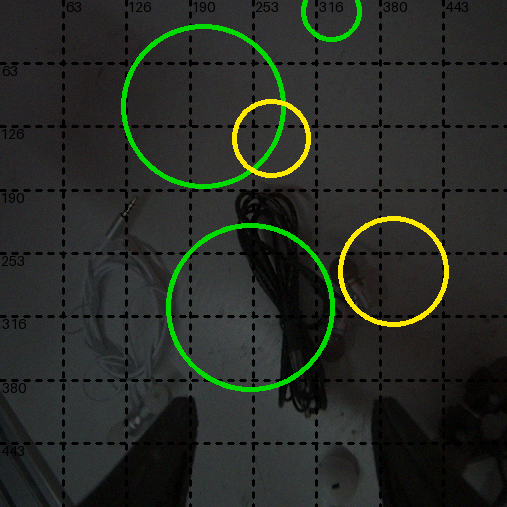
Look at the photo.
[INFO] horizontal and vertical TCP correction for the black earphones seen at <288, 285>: left 0.1 centimetres, up 1.8 centimetres
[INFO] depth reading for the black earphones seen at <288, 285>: 12.9 centimetres
